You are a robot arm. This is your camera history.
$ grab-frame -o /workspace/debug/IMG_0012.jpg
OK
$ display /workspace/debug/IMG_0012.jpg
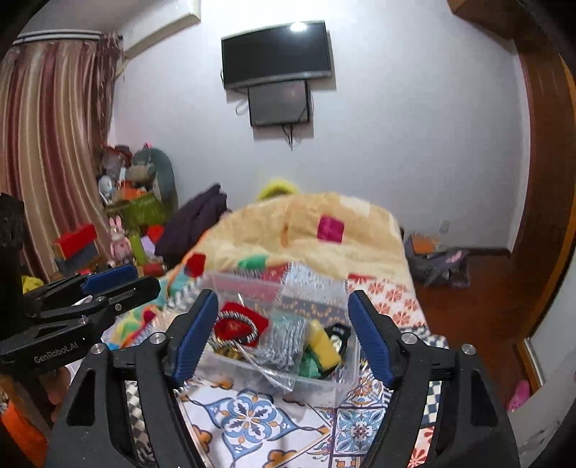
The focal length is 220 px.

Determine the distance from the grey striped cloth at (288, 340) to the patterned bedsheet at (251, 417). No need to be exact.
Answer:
The direct distance between the grey striped cloth at (288, 340) and the patterned bedsheet at (251, 417) works out to 118mm.
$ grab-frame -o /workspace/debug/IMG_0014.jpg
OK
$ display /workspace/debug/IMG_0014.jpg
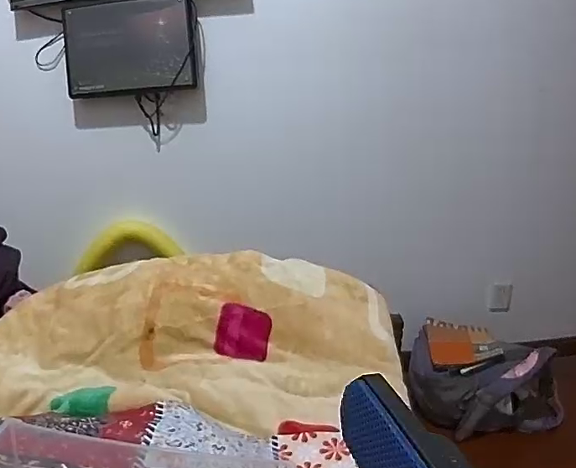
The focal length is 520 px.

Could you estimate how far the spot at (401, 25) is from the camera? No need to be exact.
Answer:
The spot at (401, 25) is at a depth of 1494mm.
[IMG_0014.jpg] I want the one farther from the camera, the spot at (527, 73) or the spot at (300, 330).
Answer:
From the camera's viewpoint, the farther of the spot at (527, 73) and the spot at (300, 330) is the spot at (527, 73).
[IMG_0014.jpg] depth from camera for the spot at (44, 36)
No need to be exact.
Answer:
The z-distance from the camera to the spot at (44, 36) is 1416mm.
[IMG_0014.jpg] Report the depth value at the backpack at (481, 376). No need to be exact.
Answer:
The backpack at (481, 376) appears at a camera distance of 1352mm.
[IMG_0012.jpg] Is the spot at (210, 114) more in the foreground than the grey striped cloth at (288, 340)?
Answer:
no
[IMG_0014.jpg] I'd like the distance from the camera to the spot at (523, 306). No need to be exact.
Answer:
The depth of the spot at (523, 306) is 1757mm.
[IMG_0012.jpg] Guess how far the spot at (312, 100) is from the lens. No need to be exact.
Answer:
Measured from the camera, the spot at (312, 100) is 1227mm away.
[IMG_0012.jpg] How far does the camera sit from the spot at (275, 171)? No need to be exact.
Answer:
The camera is separated from the spot at (275, 171) by 1505mm.
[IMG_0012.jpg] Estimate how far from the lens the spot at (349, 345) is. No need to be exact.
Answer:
The camera depth at the spot at (349, 345) is 259mm.
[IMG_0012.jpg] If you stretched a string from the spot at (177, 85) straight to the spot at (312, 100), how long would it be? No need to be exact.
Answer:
The real-world distance between the spot at (177, 85) and the spot at (312, 100) is approximately 1084mm.
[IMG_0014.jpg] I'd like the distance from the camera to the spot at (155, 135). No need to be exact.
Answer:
The camera sees the spot at (155, 135) at a depth of 1525mm.
